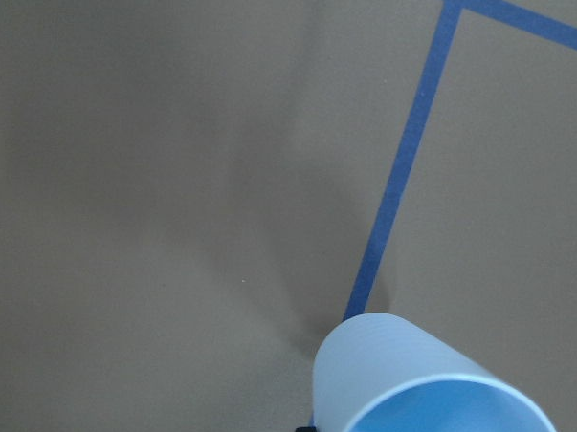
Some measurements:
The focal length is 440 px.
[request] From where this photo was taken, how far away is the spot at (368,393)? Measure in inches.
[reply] 6.0 in.
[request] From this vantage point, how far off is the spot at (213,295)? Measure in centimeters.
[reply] 22.8 cm.
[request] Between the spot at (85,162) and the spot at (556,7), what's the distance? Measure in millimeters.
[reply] 245 mm.
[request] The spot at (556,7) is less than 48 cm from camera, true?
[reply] Yes.
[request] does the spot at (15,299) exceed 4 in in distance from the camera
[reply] Yes.
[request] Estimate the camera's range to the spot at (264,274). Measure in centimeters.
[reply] 22.9 cm.
